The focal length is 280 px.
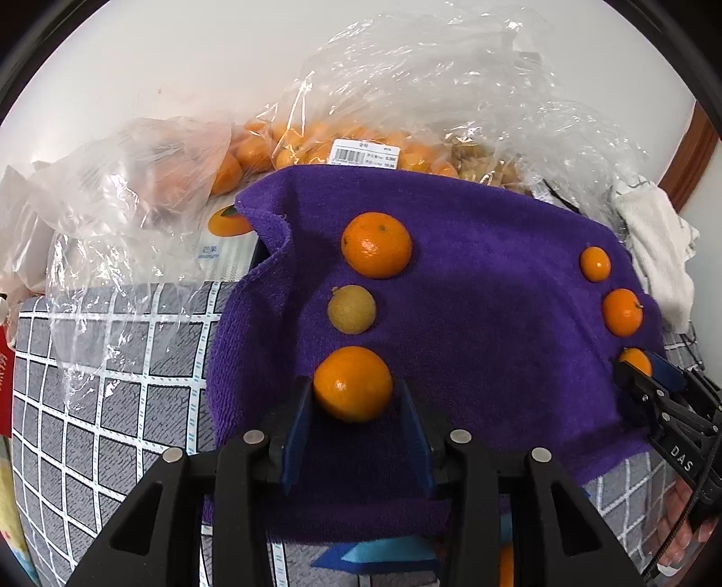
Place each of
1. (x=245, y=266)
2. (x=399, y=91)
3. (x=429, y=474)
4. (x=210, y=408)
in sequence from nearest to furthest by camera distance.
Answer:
(x=429, y=474) < (x=210, y=408) < (x=245, y=266) < (x=399, y=91)

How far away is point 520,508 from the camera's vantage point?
54mm

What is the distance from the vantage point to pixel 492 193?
0.601 ft

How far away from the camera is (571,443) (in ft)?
0.402

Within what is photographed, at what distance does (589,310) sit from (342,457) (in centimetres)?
22.2

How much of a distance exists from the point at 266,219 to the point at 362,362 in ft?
0.295

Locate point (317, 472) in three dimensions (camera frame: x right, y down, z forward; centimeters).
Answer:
(-1.8, 7.3, 11.2)

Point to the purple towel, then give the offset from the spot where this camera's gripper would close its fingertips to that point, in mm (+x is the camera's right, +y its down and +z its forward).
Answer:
(474,316), offset (73, -33, 31)

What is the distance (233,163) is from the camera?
0.658 ft

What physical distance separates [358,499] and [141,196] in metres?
0.232

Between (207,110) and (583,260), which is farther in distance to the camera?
(207,110)

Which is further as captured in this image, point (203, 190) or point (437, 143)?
point (437, 143)

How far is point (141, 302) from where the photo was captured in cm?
14.5

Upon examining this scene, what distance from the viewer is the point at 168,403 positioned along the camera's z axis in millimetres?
122

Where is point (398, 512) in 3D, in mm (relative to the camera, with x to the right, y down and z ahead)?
(16, 75, 85)

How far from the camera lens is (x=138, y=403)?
0.392 feet

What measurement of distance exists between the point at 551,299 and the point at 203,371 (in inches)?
9.44

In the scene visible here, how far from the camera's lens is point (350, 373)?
10.9cm
